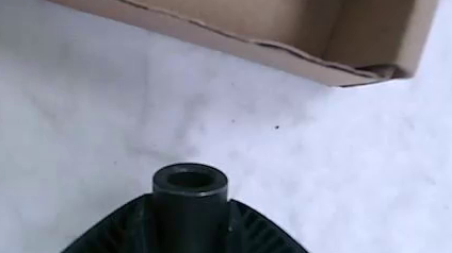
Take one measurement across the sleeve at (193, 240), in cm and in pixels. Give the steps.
Real size ≈ 2.0 cm
Endpoints: (154, 240), (228, 240)
Size in the image = 228 − 154 = 74 px
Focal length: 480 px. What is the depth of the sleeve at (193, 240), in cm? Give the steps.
Distance = focal length × real size ÷ size in the image = 480 × 2.0 ÷ 74 = 13.0 cm
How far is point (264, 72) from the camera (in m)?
0.158
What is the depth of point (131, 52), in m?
0.152
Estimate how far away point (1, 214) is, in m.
0.149
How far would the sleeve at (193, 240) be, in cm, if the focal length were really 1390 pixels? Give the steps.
Distance = focal length × real size ÷ size in the image = 1390 × 2.0 ÷ 74 = 37.6 cm
